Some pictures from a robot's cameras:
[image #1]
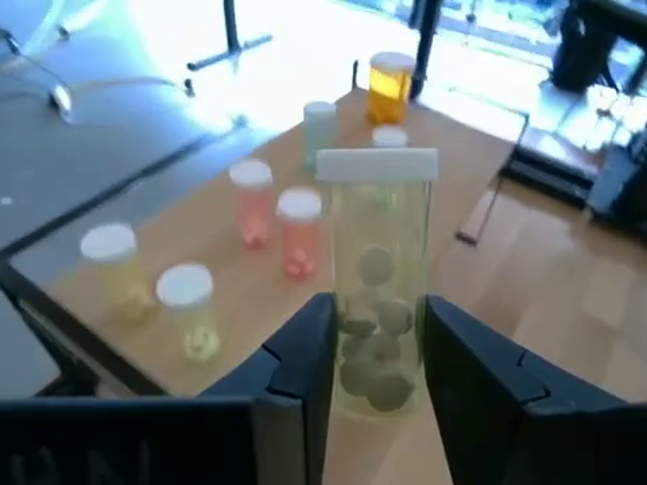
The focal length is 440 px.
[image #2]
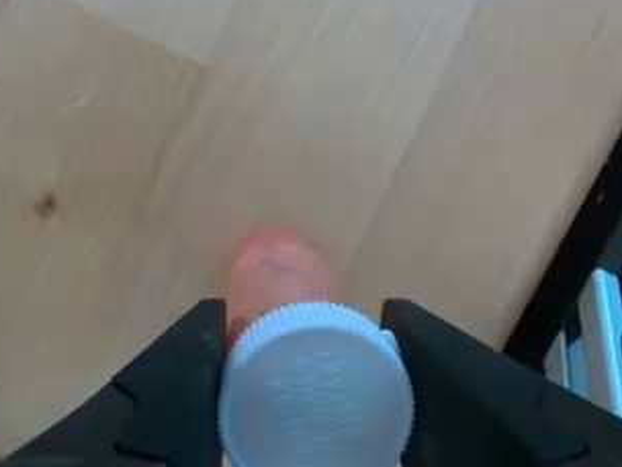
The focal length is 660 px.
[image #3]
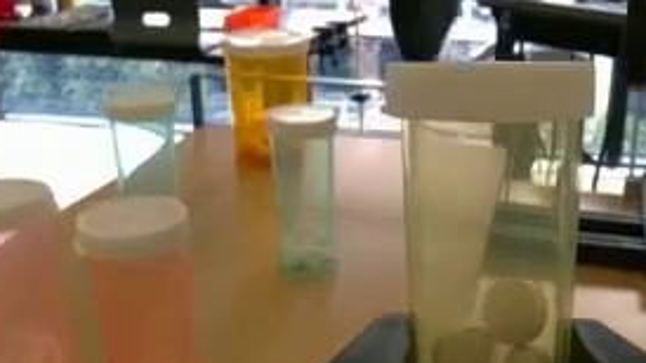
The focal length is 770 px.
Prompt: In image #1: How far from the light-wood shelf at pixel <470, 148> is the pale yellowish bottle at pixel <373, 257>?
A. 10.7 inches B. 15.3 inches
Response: B

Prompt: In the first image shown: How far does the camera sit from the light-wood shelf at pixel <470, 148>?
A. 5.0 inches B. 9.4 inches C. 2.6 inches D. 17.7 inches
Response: D

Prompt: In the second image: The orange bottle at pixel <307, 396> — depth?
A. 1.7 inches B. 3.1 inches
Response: B

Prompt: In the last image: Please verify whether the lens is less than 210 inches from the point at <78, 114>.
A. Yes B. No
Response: A

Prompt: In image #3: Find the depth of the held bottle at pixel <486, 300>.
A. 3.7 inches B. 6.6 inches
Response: A

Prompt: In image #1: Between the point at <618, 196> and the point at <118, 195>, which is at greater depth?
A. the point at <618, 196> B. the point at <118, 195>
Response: B

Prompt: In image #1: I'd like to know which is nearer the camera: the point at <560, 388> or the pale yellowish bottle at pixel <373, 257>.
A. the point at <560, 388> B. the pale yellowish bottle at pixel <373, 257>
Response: A

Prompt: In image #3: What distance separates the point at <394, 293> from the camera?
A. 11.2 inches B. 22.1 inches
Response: A

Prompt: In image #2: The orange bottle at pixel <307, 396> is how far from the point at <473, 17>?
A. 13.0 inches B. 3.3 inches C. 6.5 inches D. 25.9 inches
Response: B

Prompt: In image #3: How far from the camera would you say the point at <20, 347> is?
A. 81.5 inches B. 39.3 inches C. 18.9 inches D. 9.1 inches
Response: D

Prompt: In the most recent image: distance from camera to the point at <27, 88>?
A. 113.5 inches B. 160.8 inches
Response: B

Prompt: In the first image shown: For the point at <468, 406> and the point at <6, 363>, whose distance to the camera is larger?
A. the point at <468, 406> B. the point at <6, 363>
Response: B

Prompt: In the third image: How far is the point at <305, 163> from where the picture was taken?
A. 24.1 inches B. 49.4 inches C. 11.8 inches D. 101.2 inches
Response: C

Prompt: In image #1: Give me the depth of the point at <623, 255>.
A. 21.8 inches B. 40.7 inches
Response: A

